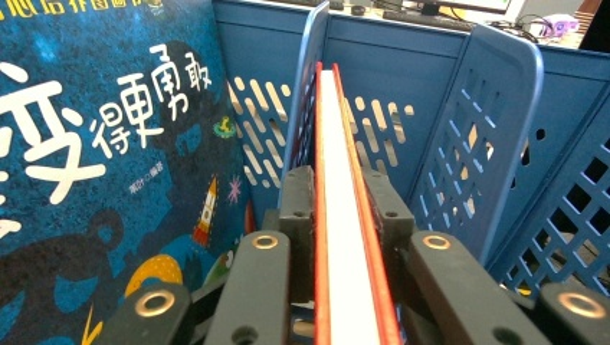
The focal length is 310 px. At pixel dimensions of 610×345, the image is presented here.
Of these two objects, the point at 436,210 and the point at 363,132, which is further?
the point at 363,132

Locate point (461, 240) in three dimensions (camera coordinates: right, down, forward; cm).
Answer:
(7.1, 3.1, 14.0)

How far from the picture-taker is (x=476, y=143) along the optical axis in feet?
0.466

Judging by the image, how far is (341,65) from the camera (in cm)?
19.2

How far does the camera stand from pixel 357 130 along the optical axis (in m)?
0.214

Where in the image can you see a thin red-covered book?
[344, 237]

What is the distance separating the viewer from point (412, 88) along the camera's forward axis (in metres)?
0.193

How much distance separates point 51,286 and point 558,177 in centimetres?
26.5

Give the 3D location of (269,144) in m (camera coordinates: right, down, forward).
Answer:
(-0.025, -0.021, 0.233)

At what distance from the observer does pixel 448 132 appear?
18.0 cm

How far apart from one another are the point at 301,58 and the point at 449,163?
10.7cm

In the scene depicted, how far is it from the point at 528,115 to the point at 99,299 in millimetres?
167

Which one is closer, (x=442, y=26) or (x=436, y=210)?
(x=436, y=210)

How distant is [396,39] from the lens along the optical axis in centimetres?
18.0

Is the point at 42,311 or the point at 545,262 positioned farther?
the point at 545,262

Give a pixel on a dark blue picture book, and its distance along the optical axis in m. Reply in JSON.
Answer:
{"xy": [108, 166], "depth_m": 0.115}

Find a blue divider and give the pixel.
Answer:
(305, 92)

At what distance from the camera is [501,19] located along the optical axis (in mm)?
1445

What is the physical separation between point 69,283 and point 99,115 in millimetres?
58

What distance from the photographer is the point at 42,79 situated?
0.091 meters
